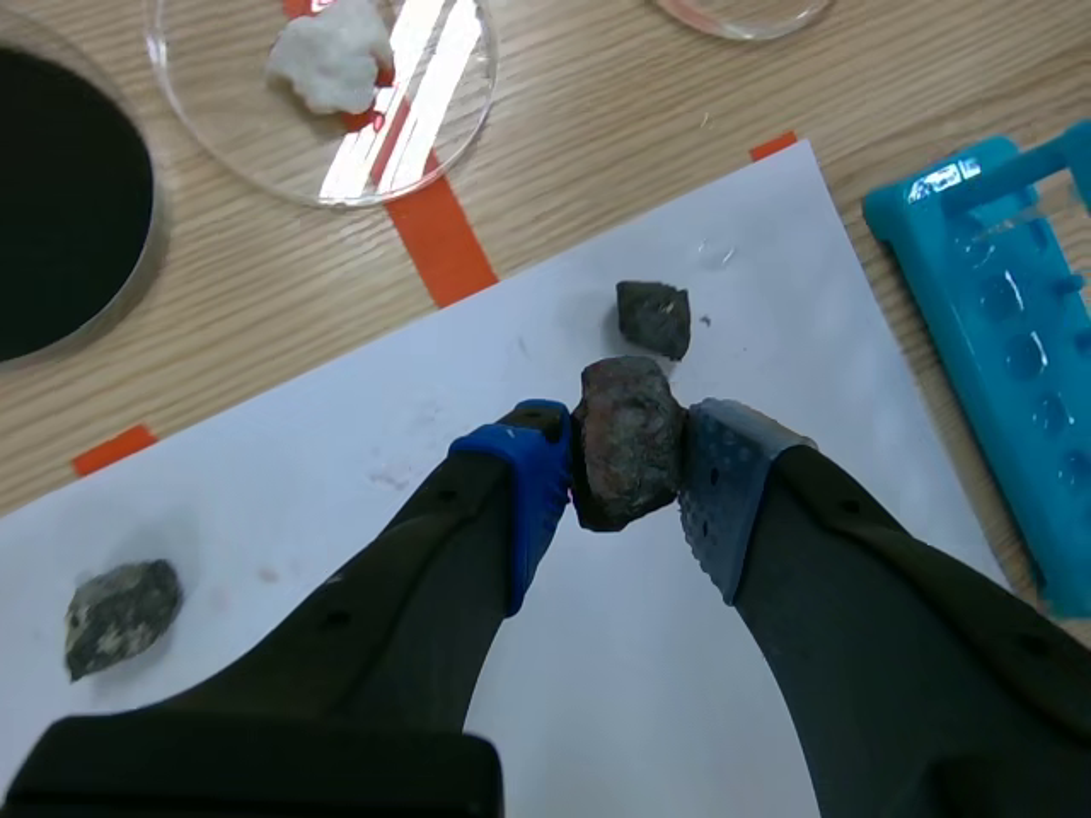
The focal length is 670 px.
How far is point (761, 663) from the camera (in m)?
0.207
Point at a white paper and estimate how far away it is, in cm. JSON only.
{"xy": [682, 682], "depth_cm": 20.1}
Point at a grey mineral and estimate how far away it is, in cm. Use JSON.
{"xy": [118, 617], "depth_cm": 14.8}
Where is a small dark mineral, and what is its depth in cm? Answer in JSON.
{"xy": [652, 317], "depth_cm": 18.8}
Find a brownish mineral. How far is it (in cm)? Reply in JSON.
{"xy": [624, 459], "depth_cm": 13.6}
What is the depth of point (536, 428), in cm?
13.1
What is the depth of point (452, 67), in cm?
19.6
